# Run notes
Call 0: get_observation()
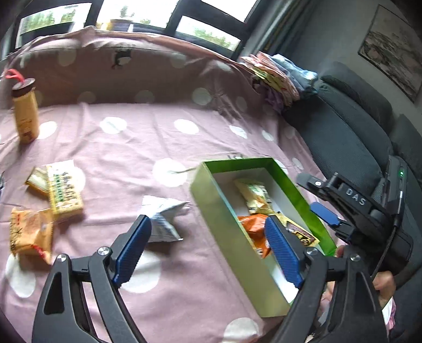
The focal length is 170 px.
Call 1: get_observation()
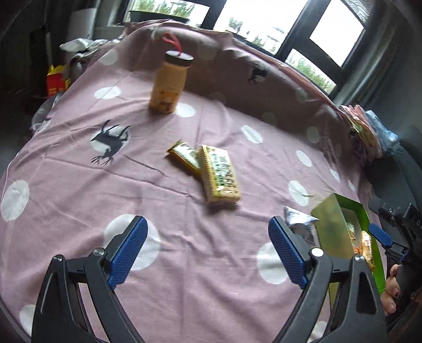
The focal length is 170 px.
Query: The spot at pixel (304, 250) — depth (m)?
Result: 0.071 meters
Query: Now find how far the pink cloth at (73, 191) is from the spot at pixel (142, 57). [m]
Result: 0.453 meters
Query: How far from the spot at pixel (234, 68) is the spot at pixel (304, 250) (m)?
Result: 0.558 meters
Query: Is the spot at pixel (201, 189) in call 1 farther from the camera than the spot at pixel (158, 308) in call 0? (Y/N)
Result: Y
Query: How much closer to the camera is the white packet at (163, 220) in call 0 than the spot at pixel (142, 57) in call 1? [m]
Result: 0.201 meters
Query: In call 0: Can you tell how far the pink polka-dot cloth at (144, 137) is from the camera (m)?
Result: 0.352 meters
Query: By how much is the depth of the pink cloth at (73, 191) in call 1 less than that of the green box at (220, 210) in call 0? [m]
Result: 0.074 meters
